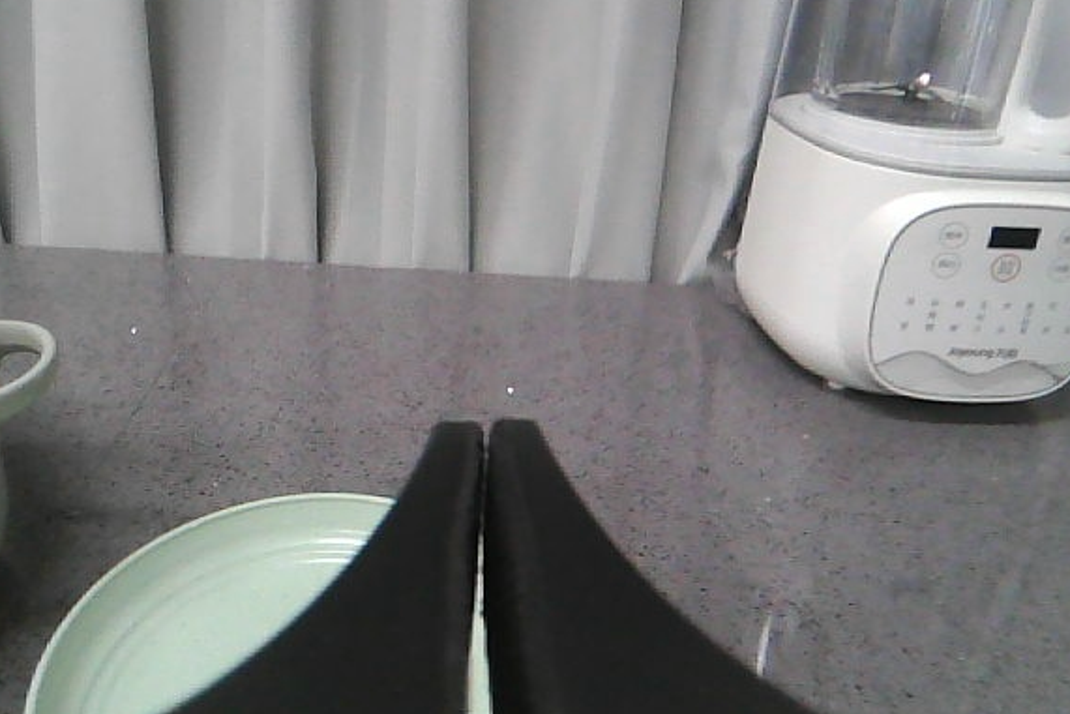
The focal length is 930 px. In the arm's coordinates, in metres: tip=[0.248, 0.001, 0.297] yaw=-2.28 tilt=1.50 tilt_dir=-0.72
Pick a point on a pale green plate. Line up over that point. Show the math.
Pale green plate: pixel (208, 624)
Spot straight below the gripper: below the picture
Offset right in the picture ≈ -0.097 m
Offset up in the picture ≈ 0.199 m
Picture right, in the arm's axes = (cos(yaw), sin(yaw)) = (cos(-2.28), sin(-2.28)) = (-0.651, -0.759)
Picture up, in the arm's axes = (-sin(yaw), cos(yaw)) = (0.759, -0.651)
Move = offset right × picture right + offset up × picture up = -0.097 × (-0.651, -0.759) + 0.199 × (0.759, -0.651) = (0.214, -0.056) m
Goal = tip + move = (0.248, 0.001) + (0.214, -0.056) = (0.462, -0.055) m
Length of the move = √(0.214² + (-0.056)²) = 0.221 m
Already lined up (within 0.02 m)? 0.221 ≥ 0.02, so no
